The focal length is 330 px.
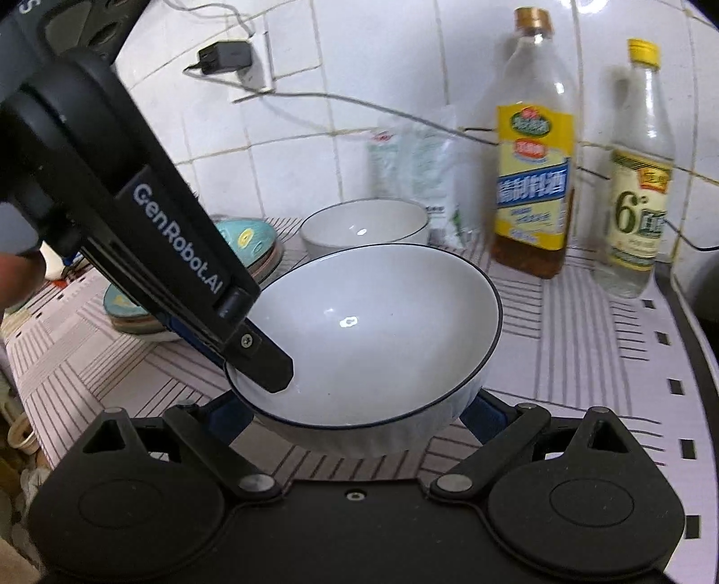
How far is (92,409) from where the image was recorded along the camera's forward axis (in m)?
0.214

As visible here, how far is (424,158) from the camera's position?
323mm

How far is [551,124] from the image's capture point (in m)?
0.212

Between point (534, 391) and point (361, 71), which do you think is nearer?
point (534, 391)

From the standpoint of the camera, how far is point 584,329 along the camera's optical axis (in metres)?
0.230

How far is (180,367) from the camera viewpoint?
0.824 ft

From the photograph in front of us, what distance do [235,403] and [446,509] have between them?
0.084 metres

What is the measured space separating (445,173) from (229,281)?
30.3cm

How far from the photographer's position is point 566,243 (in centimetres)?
27.9

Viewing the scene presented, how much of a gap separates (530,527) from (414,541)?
19mm

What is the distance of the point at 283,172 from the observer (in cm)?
46.3

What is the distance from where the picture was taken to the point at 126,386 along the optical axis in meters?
0.238

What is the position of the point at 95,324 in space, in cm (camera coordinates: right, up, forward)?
(-32.7, -1.7, 32.7)

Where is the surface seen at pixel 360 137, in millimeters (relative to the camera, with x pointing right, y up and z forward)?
(7, 220, 384)

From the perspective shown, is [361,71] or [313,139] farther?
[313,139]

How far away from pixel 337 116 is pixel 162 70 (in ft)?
1.278

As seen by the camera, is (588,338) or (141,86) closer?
(588,338)

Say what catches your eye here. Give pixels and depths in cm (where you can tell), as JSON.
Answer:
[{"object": "yellow-labelled bottle", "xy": [533, 180], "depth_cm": 25.3}, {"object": "clear bottle", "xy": [641, 189]}]
